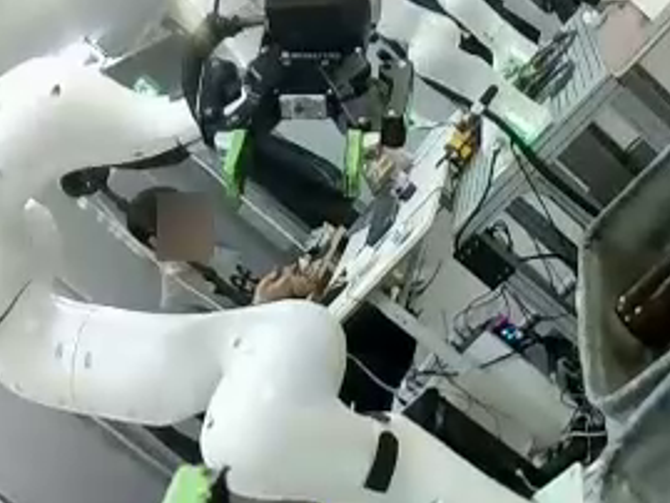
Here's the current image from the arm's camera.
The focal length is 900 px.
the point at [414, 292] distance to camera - 8.2 feet
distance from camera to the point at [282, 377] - 2.7 feet
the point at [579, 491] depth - 3.1 feet
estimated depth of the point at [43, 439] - 9.7 feet
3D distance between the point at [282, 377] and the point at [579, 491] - 1.2 feet
